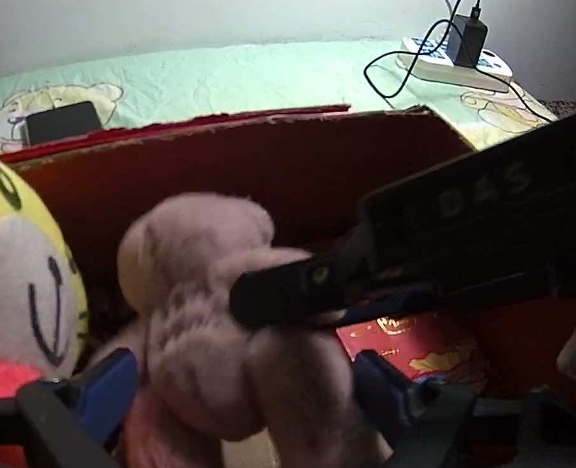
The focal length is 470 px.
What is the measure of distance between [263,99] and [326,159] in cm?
28.4

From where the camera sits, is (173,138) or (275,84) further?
(275,84)

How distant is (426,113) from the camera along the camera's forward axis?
0.258 m

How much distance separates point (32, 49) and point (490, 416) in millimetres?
620

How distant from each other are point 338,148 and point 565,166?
0.180 metres

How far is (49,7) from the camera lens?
48.0 centimetres

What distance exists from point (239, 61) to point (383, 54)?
0.200m

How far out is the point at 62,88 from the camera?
1.582ft

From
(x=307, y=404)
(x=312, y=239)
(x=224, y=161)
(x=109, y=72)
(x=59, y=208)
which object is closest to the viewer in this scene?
(x=307, y=404)

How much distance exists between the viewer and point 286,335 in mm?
139

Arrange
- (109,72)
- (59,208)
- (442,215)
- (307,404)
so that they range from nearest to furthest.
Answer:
(442,215) → (307,404) → (59,208) → (109,72)

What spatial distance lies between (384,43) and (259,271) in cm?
66.8

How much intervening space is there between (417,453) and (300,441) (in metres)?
0.065

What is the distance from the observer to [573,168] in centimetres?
7.7

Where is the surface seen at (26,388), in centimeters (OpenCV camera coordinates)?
(-5.4, 3.2, 8.4)

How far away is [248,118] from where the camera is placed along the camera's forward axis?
225mm

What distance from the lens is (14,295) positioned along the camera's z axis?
0.115 meters

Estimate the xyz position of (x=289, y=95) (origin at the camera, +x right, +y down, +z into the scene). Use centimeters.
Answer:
(0.3, -15.9, 52.7)

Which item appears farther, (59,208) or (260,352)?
(59,208)

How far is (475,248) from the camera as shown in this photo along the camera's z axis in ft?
0.312

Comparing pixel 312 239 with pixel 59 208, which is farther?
pixel 312 239

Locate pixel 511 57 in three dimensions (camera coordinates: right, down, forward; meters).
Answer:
(0.473, -0.369, 0.864)

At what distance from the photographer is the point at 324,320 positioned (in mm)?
147
